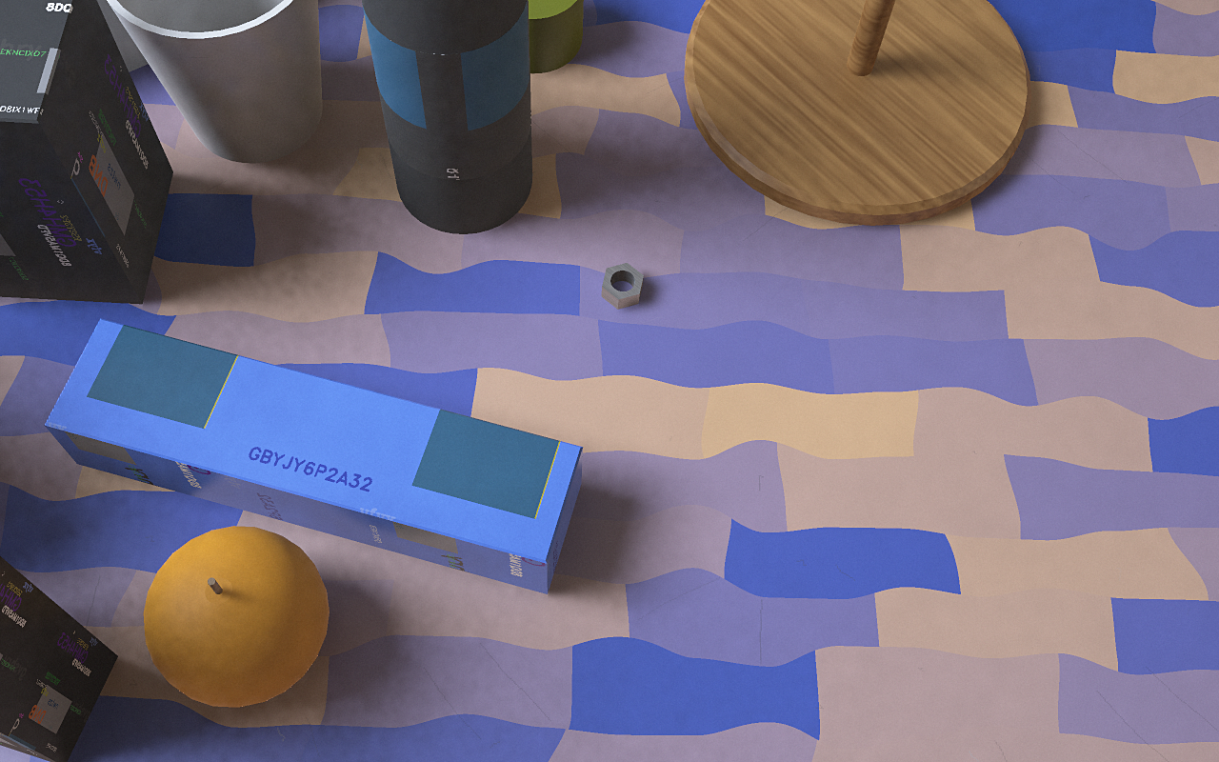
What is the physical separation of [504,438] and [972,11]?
316 mm

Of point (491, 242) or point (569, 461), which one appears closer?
point (569, 461)

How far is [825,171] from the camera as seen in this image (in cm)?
56.0

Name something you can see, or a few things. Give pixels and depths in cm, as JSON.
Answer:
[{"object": "box", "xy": [320, 454], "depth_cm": 46.6}]

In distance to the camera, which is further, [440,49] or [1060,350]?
[1060,350]

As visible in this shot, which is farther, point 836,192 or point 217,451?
point 836,192

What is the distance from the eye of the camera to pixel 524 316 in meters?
0.538

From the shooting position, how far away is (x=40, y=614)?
1.316ft

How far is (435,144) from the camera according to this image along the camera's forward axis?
1.638 feet

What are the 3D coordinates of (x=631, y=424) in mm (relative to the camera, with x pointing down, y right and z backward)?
(17, 9, -518)

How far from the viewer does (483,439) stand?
1.545 ft

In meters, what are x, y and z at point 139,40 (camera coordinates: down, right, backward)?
(-0.131, -0.181, -0.494)

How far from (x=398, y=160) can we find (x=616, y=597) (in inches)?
7.83

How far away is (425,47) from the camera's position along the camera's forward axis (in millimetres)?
450

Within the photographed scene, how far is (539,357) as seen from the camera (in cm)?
53.0

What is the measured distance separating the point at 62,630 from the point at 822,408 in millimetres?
294

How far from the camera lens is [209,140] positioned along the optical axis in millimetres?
556

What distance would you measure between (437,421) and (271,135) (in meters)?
0.164
